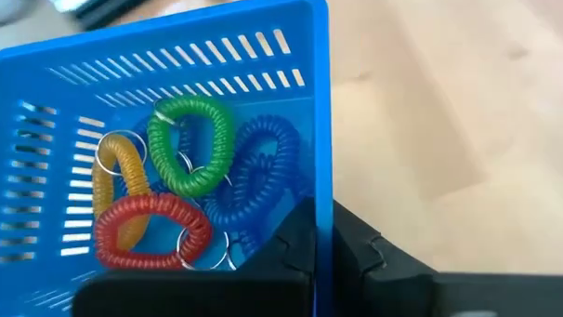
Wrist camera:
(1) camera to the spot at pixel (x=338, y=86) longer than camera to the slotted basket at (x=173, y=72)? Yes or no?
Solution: yes
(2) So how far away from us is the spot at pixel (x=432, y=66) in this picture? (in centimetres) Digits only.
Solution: 25.5
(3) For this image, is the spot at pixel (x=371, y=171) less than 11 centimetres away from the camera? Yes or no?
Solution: no
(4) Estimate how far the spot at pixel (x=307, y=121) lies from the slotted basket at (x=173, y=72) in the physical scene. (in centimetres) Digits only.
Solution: 7.2
